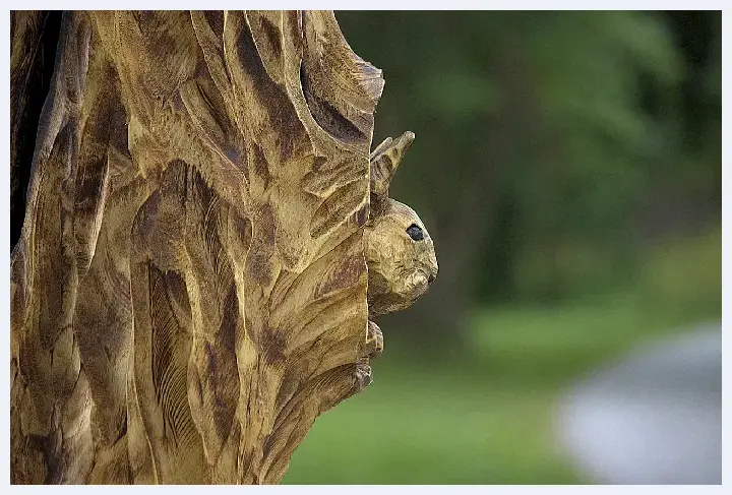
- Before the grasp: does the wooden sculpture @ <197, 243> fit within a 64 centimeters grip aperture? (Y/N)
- Y
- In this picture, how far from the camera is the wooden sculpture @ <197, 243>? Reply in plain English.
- Measured from the camera, the wooden sculpture @ <197, 243> is 45.1 inches away.
